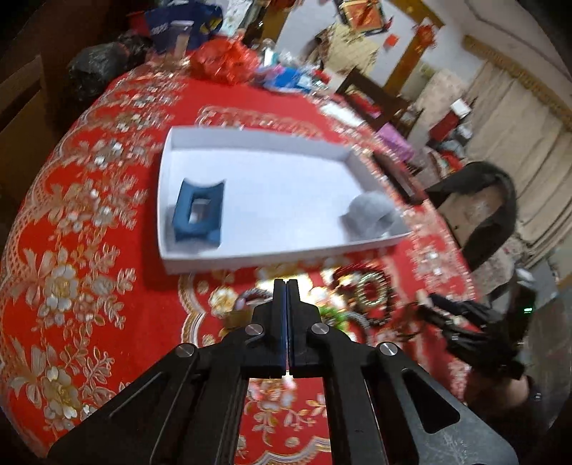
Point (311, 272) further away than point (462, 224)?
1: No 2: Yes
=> 1: No
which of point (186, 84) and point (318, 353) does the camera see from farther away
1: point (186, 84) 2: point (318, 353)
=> 1: point (186, 84)
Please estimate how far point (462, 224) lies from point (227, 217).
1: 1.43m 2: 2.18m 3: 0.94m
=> 1: 1.43m
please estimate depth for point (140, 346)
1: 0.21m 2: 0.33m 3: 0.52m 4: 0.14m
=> 4: 0.14m
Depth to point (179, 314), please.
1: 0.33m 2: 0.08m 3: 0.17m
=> 3: 0.17m
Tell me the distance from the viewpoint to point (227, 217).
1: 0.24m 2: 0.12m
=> 1: 0.24m
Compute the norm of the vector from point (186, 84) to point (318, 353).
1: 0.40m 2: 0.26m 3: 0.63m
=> 3: 0.63m
